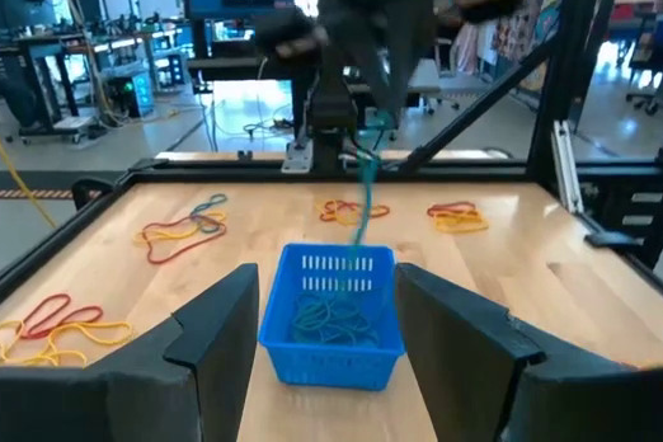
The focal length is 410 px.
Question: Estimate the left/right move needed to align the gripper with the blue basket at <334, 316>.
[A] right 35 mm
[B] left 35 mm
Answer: [A]

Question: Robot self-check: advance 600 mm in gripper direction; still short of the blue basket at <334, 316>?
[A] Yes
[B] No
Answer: [B]

